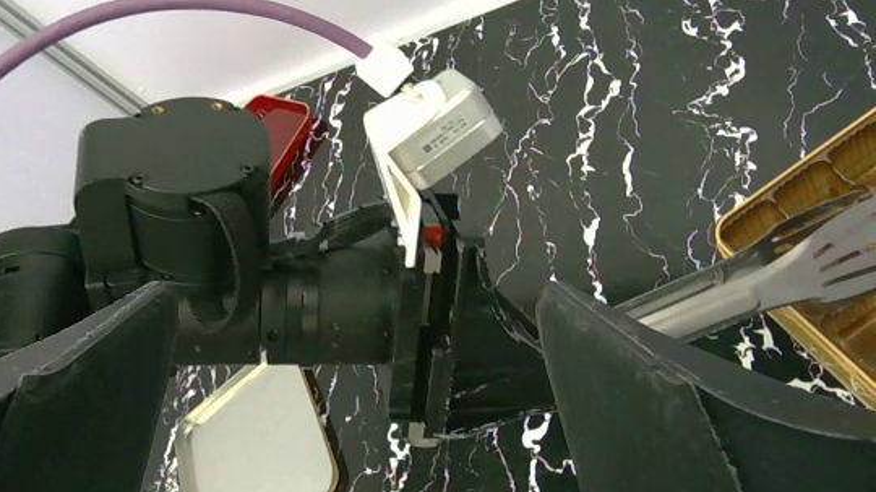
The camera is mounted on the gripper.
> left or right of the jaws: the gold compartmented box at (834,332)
right
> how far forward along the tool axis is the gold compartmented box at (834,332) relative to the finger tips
around 12 cm
